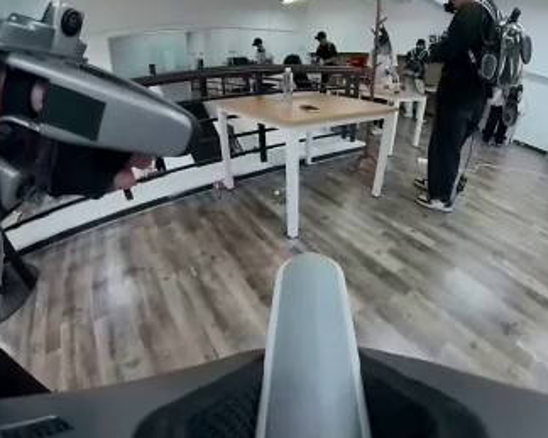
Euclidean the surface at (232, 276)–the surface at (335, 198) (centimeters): 111
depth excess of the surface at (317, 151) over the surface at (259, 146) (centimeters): 40
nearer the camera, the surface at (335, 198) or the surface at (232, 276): surface at (232, 276)
